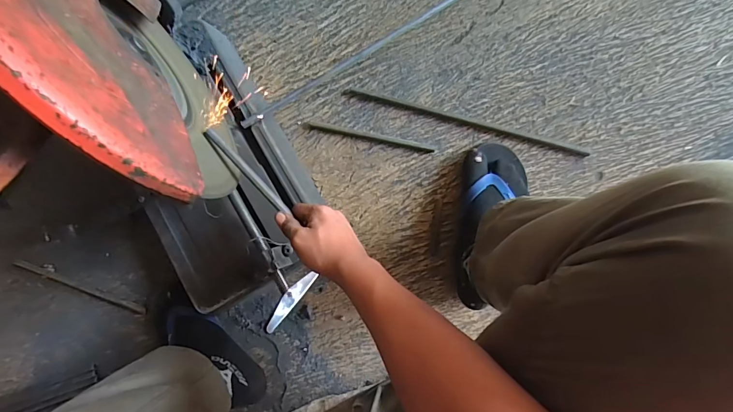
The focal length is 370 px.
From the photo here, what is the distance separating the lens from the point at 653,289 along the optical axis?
0.173 metres

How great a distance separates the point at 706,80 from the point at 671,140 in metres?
0.107

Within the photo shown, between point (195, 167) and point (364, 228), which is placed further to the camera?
point (364, 228)

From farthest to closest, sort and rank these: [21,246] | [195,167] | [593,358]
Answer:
[21,246]
[195,167]
[593,358]

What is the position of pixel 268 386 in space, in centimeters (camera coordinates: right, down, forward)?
(-17.1, 31.5, 65.0)

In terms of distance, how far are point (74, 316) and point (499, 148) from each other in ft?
2.677

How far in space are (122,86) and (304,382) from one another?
21.16 inches

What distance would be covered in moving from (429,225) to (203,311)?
15.53 inches

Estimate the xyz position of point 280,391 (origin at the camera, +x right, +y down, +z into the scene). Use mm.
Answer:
(-149, 322, 648)

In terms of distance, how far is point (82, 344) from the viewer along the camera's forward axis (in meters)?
0.684

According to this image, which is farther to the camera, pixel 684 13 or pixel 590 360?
pixel 684 13

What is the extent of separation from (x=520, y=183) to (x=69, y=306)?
82.5 centimetres

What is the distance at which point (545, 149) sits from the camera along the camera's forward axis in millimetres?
609

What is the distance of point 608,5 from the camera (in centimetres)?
60.5

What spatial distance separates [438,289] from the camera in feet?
2.059

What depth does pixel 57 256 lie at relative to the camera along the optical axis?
697 millimetres

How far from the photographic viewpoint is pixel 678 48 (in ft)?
1.927

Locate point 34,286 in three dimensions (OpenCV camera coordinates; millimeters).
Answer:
(-627, 152, 704)

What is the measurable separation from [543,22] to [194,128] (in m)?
0.570

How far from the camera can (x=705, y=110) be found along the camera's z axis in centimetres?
57.7

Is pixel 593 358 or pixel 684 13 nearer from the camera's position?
pixel 593 358

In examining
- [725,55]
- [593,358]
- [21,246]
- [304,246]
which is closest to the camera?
[593,358]

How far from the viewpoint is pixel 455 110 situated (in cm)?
62.9
